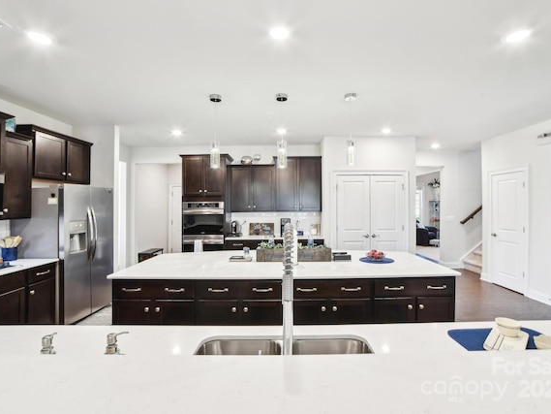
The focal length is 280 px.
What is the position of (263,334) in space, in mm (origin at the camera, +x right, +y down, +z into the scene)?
(-49, 551, 1225)

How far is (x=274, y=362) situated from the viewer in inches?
30.3

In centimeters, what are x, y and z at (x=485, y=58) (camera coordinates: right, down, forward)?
(178, -125, 234)

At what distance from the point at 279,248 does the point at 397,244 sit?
2.97 m

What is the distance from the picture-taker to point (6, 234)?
3.30m

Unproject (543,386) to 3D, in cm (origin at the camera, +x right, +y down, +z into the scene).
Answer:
(63, 42, 65)

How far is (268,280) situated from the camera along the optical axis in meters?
2.37

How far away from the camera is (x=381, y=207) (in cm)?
498

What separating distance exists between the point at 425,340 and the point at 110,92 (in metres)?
3.59

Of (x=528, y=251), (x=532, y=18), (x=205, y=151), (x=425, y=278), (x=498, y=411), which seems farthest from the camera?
(x=205, y=151)

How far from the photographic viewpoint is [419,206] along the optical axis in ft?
37.7

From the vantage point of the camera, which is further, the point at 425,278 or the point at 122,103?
the point at 122,103

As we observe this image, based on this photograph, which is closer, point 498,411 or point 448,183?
point 498,411

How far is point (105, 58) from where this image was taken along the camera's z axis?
2414mm

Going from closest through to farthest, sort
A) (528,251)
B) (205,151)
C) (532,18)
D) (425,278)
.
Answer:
(532,18) < (425,278) < (528,251) < (205,151)

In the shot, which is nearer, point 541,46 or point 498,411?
point 498,411

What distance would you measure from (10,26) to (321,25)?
2.14 metres

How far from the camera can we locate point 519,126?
4333 millimetres

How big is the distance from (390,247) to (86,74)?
4.86 meters

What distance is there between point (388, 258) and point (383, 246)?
6.78 feet

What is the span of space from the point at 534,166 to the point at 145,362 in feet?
18.6

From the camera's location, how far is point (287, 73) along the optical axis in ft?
8.62

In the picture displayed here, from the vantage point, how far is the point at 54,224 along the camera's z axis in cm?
331
